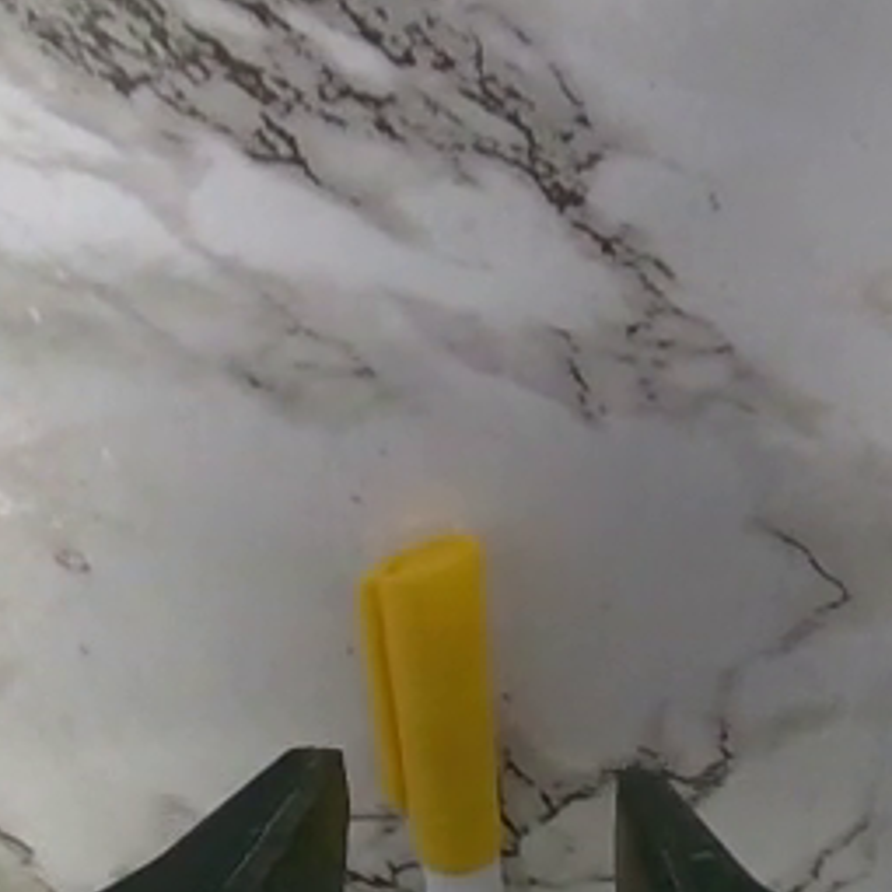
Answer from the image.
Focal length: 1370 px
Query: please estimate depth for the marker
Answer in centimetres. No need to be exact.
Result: 16 cm.
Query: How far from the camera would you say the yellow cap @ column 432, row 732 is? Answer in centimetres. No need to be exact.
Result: 16 cm.
